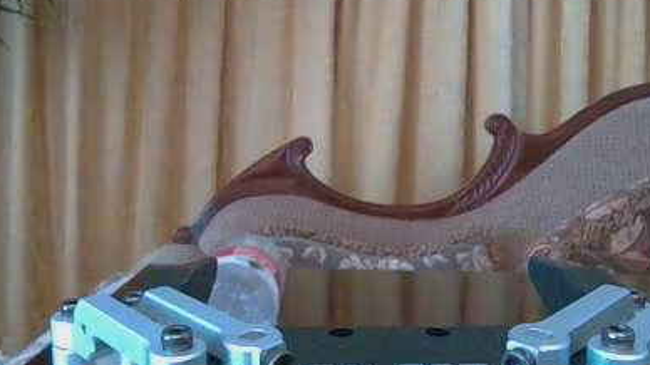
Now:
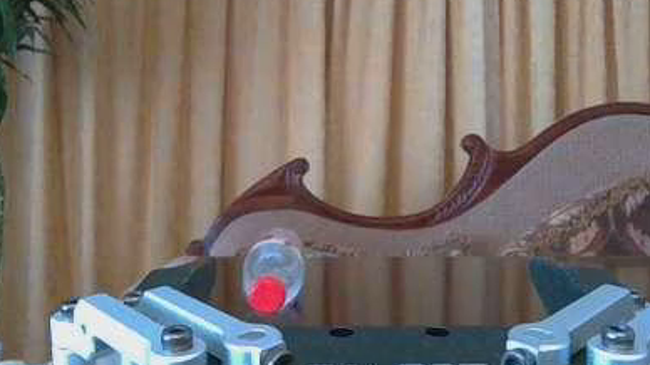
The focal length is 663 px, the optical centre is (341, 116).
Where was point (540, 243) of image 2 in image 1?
[576, 240]
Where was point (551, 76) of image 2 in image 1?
[585, 52]
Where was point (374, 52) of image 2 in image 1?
[388, 22]
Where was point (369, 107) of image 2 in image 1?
[382, 83]
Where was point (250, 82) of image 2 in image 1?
[251, 53]
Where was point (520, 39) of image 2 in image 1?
[550, 10]
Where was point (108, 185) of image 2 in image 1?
[94, 162]
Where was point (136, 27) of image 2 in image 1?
out of view
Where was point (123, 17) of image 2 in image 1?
out of view
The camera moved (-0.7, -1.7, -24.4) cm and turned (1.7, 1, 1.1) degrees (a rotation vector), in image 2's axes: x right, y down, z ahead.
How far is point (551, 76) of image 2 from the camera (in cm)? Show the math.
In image 1: (585, 52)
Lens distortion: small
With the camera's turn undone = (585, 52) rotated by (-1.7, -1, -1.1) degrees = (570, 68)
Disparity in x = 570 − 551 = 19 px
Pixels from centre = 570 − 341 = 229 px
Depth = (focal length × move right − pixels from centre × move ahead) ÷ disparity = (663 × (-0.7) − 229 × (-24.4)) ÷ 19 = (-464.1 − (-5587.6)) ÷ 19 = 5123.5 ÷ 19 = 269.7 cm
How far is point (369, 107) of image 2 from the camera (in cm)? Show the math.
In image 1: (382, 83)
Lens distortion: small
With the camera's turn undone = (382, 83) rotated by (-1.7, -1, -1.1) degrees = (370, 102)
Disparity in y = 102 − 107 = -5 px, too small to triangulate
Depth by eye ≈ 263.7 cm
